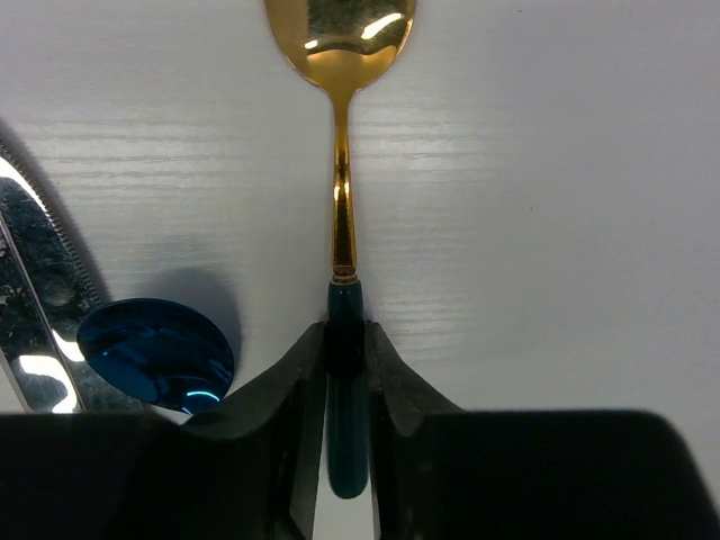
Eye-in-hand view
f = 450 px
Question: If a robot mixed up left and right and fetched what it thought was the left one of the blue spoon at column 159, row 354 and the gold spoon at column 342, row 169 in this image, which would it bring, the gold spoon at column 342, row 169 or the blue spoon at column 159, row 354?
Answer: the gold spoon

Question: When the gold spoon at column 342, row 169 is pulled away from the blue spoon at column 159, row 354, which side of the gold spoon at column 342, row 169 goes last, left or right?
Answer: left

